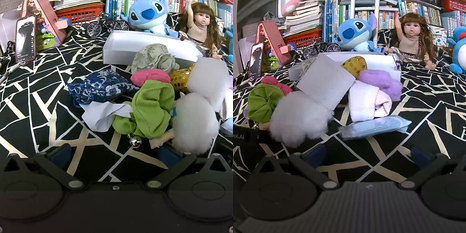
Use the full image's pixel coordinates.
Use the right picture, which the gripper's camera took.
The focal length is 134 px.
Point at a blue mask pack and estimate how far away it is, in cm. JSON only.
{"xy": [374, 126], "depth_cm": 16.0}
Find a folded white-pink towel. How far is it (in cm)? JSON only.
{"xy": [369, 102], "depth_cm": 17.0}
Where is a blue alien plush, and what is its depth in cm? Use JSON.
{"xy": [353, 33], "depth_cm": 42.8}
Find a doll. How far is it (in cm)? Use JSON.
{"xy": [413, 39], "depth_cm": 45.1}
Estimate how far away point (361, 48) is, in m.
0.47
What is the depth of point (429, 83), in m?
0.33
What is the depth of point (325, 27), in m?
0.52
